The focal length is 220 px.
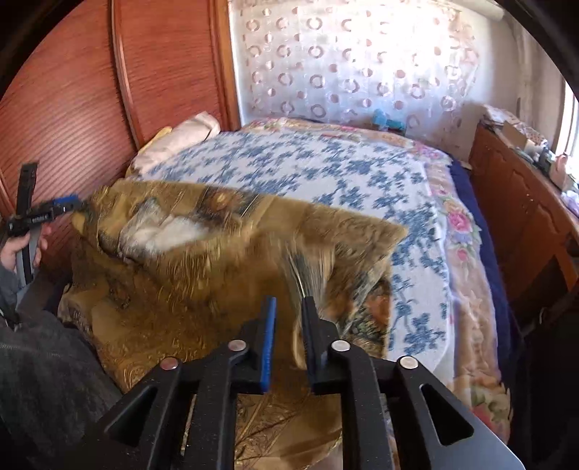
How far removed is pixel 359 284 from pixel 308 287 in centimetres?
4.9

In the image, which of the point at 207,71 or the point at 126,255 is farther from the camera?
the point at 207,71

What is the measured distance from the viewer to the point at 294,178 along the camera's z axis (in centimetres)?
32.9

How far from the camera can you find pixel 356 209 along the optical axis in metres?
0.274

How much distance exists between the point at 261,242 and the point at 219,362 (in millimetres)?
142

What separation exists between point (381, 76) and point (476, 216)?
152.0cm

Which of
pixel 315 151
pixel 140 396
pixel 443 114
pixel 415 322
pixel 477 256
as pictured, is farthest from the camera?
pixel 443 114

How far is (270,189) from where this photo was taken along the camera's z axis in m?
0.312

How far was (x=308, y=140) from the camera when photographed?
1.436ft

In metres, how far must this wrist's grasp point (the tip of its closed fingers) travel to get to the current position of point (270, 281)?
0.040

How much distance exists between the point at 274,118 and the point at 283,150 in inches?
47.33

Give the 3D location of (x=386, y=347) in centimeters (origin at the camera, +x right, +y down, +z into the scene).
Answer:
(7.7, 8.2, 15.5)

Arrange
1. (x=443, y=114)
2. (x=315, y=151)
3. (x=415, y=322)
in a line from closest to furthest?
1. (x=415, y=322)
2. (x=315, y=151)
3. (x=443, y=114)

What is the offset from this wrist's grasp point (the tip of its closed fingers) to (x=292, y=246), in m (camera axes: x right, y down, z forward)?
(0.000, -0.036, 0.059)

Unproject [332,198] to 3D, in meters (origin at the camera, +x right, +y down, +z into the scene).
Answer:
(0.055, -0.063, 0.291)

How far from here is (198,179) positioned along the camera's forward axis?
35.3 cm

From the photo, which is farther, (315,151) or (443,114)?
(443,114)

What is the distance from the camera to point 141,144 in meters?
0.769

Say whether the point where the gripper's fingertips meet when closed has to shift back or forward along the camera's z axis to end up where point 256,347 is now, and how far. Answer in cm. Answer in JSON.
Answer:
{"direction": "back", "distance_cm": 5.4}

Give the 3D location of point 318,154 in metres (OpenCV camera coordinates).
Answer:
(0.053, -0.169, 0.389)

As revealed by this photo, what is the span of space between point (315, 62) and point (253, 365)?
7.262 feet

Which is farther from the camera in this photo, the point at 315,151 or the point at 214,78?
the point at 214,78

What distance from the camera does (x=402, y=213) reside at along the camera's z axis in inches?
10.60

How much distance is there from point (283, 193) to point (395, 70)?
6.396 feet

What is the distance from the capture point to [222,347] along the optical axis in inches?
2.84

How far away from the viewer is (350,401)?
49 millimetres

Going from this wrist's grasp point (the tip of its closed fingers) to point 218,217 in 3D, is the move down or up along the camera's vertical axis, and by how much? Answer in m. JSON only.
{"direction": "up", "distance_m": 0.070}
